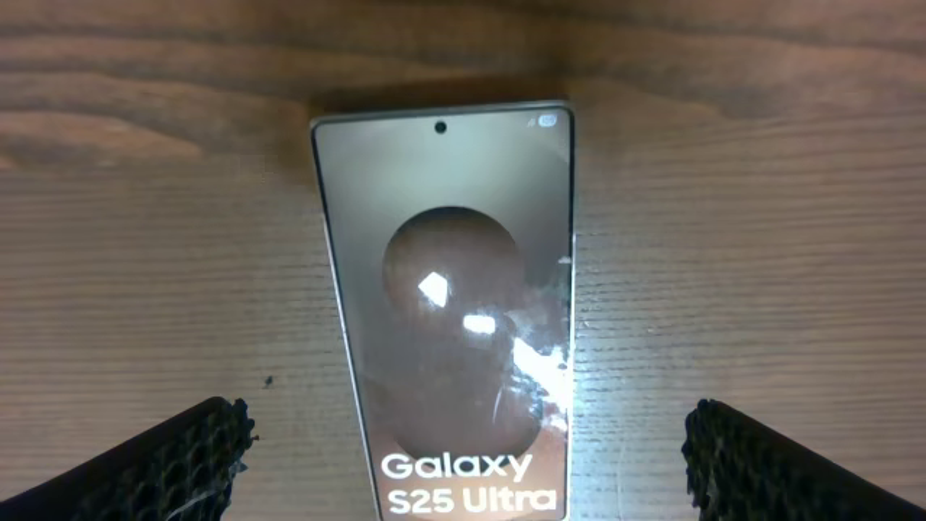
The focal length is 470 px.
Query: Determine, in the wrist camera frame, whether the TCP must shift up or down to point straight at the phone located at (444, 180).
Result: up
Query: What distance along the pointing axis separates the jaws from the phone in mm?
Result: 68
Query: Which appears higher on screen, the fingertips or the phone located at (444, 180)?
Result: the phone located at (444, 180)
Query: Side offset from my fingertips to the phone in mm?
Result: left: 6
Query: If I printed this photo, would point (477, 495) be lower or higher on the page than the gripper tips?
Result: lower
